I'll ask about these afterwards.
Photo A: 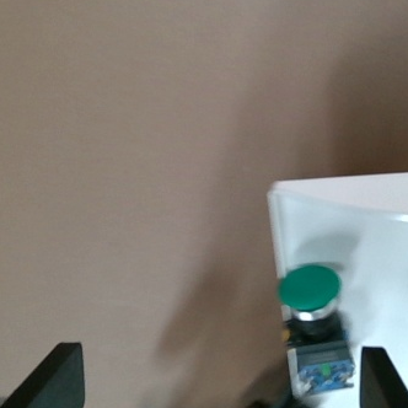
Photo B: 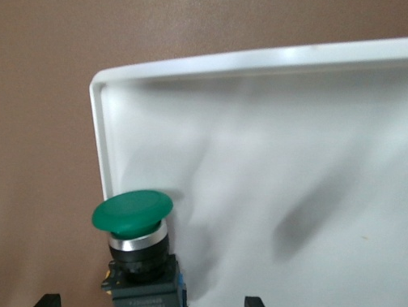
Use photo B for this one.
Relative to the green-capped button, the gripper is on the right.
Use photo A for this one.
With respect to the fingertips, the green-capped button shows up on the right side of the frame.
